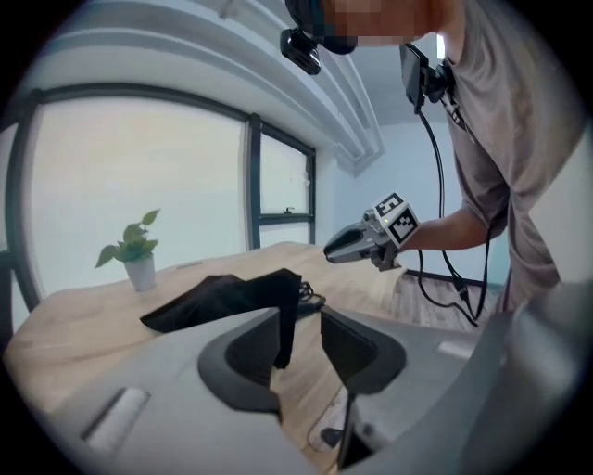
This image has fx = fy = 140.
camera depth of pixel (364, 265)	53 cm
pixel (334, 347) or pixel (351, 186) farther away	pixel (351, 186)
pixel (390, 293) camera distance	33 cm
